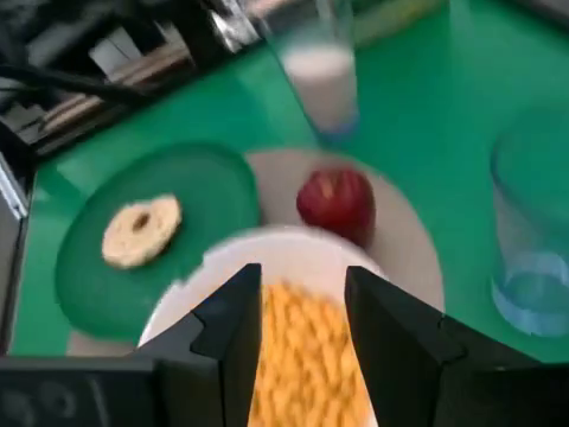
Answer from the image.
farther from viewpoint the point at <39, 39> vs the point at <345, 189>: point at <39, 39>
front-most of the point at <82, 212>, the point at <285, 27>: point at <285, 27>
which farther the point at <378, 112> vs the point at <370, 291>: point at <378, 112>
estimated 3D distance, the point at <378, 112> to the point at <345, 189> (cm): 19.9
